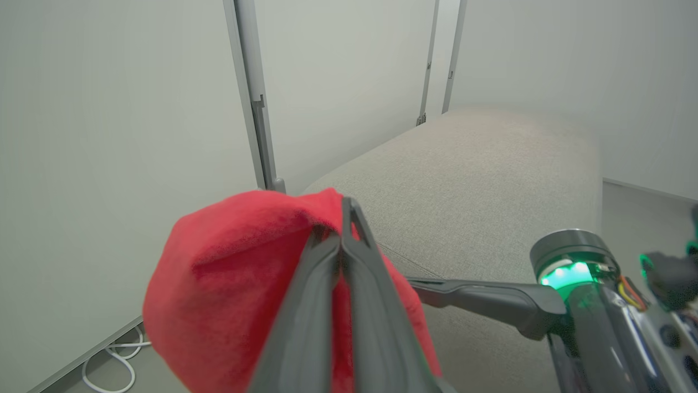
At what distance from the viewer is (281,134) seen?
805 millimetres

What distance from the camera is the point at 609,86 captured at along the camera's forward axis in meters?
1.011

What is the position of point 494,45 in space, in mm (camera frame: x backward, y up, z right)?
(-1190, 687, 661)

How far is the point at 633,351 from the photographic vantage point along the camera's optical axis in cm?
9.4

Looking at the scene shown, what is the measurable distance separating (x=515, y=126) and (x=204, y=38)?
92.1 cm

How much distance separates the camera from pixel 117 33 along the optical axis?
1.428 ft

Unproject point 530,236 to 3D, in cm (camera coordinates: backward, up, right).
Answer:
(-43.3, -6.4, 29.1)

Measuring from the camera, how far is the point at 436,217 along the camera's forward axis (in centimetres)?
47.3

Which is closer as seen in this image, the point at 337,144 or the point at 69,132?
the point at 69,132

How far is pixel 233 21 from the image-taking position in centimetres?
58.8

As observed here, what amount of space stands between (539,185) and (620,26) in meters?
0.916

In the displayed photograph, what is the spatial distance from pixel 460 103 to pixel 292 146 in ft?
3.290

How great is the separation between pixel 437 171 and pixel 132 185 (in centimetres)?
64.2

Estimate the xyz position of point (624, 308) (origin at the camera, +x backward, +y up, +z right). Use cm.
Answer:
(-10.8, -4.6, 11.4)

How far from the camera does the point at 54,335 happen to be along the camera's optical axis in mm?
500

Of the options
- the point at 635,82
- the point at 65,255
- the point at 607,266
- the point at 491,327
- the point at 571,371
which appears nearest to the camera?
the point at 571,371

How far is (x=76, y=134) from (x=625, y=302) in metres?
0.687

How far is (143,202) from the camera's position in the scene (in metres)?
0.563

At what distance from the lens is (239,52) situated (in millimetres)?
621

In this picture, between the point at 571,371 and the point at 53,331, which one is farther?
the point at 53,331

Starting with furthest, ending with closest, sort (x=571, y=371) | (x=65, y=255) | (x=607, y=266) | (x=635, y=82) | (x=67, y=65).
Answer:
1. (x=635, y=82)
2. (x=65, y=255)
3. (x=67, y=65)
4. (x=607, y=266)
5. (x=571, y=371)

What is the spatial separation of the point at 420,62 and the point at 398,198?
3.515 feet

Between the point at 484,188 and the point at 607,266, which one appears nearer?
the point at 607,266
